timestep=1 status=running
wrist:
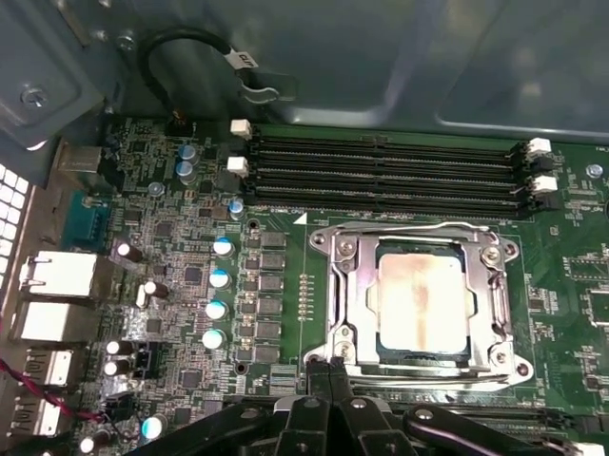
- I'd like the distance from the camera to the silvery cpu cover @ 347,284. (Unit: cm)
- roughly 17.3 centimeters
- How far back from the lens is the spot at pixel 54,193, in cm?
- roughly 15.8 centimeters
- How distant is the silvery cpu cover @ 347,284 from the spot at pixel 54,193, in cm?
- roughly 13.3 centimeters
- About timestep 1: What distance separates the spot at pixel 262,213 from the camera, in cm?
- roughly 18.6 centimeters
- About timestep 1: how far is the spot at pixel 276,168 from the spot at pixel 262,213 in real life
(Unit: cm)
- roughly 2.4 centimeters
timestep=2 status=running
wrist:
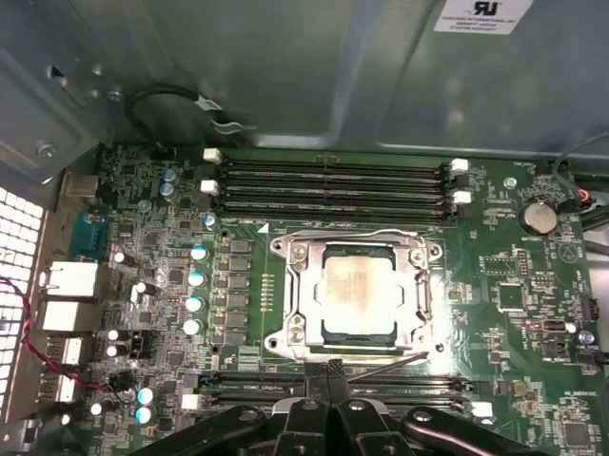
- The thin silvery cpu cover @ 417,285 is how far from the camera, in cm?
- roughly 21.6 centimeters
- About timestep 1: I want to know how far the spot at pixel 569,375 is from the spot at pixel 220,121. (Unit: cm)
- roughly 20.9 centimeters
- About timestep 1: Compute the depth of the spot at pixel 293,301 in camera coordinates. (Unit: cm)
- roughly 17.4 centimeters
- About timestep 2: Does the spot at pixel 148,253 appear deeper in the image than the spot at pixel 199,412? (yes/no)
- yes
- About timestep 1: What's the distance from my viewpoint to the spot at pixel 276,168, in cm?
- roughly 19.0 centimeters
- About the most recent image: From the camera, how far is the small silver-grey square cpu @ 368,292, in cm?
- roughly 21.1 centimeters
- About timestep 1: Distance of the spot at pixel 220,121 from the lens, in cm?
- roughly 20.0 centimeters
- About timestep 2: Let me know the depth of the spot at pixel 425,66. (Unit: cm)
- roughly 16.5 centimeters
